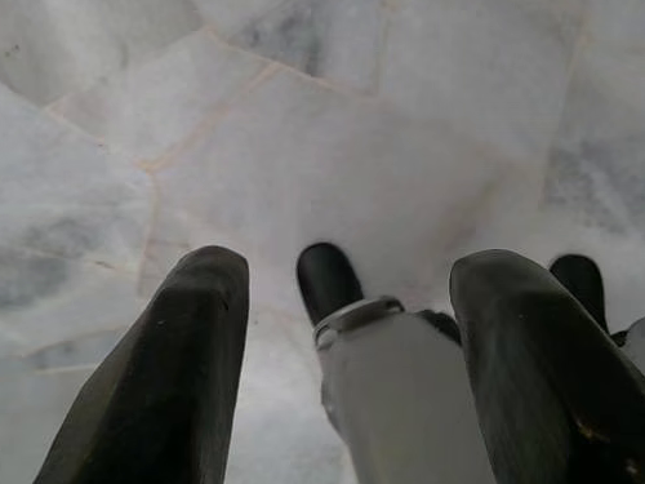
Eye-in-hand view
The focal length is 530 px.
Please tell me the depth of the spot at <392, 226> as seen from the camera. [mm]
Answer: Somewhere near 668 mm.
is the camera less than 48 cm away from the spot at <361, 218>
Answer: No
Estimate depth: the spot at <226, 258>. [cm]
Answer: Around 10 cm.
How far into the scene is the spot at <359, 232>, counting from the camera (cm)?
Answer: Maybe 67 cm.
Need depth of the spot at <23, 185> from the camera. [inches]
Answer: It's roughly 26 in from the lens.
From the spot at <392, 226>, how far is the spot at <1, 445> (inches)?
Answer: ~23 in
